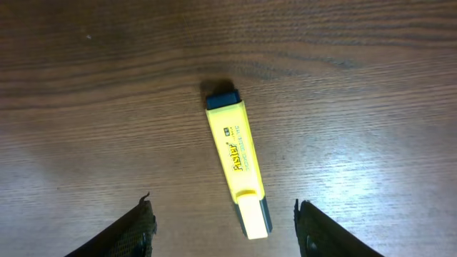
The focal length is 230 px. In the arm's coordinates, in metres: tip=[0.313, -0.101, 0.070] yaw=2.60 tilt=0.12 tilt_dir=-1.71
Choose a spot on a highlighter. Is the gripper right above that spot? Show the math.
Highlighter: at (237, 153)
Going straight down, the gripper lands at: (231, 148)
Offset right in the picture ≈ 0.004 m
Offset up in the picture ≈ -0.003 m
Picture right, in the arm's axes = (cos(yaw), sin(yaw)) = (cos(2.60), sin(2.60)) = (-0.857, 0.516)
Picture up, in the arm's axes = (-sin(yaw), cos(yaw)) = (-0.516, -0.857)
Move = offset right × picture right + offset up × picture up = 0.004 × (-0.857, 0.516) + (-0.003) × (-0.516, -0.857) = (-0.002, 0.005) m
New position = tip + move = (0.313, -0.101) + (-0.002, 0.005) = (0.311, -0.096) m
Length of the move = √((-0.002)² + 0.005²) = 0.005 m
Lined up (within 0.02 m)? 0.005 < 0.02, so yes
